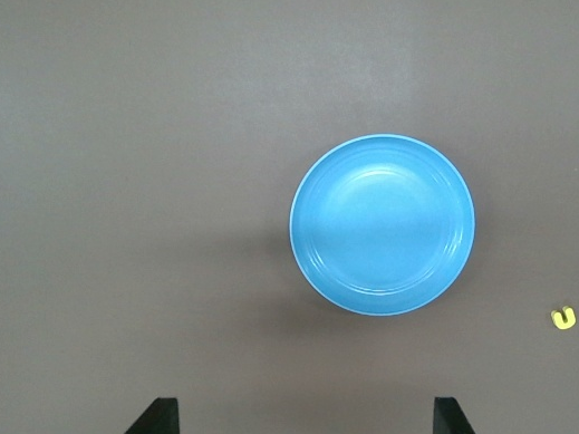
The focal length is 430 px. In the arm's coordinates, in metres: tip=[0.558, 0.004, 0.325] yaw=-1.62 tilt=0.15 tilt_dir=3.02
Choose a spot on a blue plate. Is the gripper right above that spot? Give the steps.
Blue plate: at (382, 221)
Spot straight below the gripper: (328, 230)
Gap right in the image: about 0.060 m
Gap up in the image: about 0.008 m
Image right, in the arm's axes = (cos(yaw), sin(yaw)) = (cos(-1.62), sin(-1.62)) = (-0.049, -0.999)
Image up, in the arm's axes = (-sin(yaw), cos(yaw)) = (0.999, -0.049)
Move = gap right * image right + gap up * image up = 0.060 * (-0.049, -0.999) + 0.008 * (0.999, -0.049) = (0.005, -0.060) m
Target = tip + move = (0.558, 0.004) + (0.005, -0.060) = (0.563, -0.056) m
Distance to move = sqrt(0.005^2 + (-0.060)^2) = 0.060 m
Lined up (within 0.02 m)? 0.060 >= 0.02, so no
